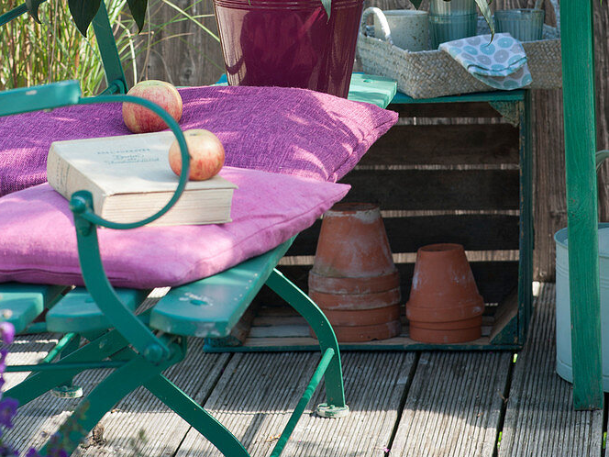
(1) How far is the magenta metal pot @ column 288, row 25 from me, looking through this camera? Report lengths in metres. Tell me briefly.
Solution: 2.19m or so.
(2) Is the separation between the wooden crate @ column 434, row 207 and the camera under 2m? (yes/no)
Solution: no
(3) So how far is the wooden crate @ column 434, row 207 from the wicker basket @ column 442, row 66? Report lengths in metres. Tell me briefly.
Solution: Somewhere around 0.31m.
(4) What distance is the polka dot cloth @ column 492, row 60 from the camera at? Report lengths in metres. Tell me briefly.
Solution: 2.56m.
